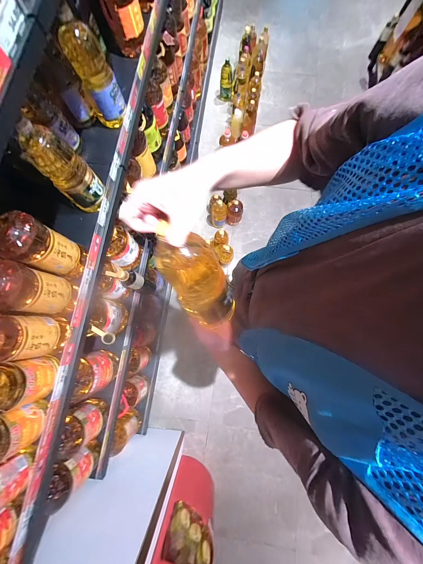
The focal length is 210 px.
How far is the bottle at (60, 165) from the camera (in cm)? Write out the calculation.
Edges: (18, 124), (101, 203)
Physical span ≈ 31.4 cm
Span in pixels = √((101 − 18)² + (203 − 124)²) = 115 px
Distance from the camera = focal length × physical span / span in pixels = 210 × 31.4 / 115 = 57.3 cm
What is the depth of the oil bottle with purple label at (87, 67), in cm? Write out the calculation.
Edges: (66, 21), (121, 125)
Physical span ≈ 36.3 cm
Span in pixels = √((121 − 66)² + (125 − 21)²) = 118 px
Distance from the camera = focal length × physical span / span in pixels = 210 × 36.3 / 118 = 64.6 cm
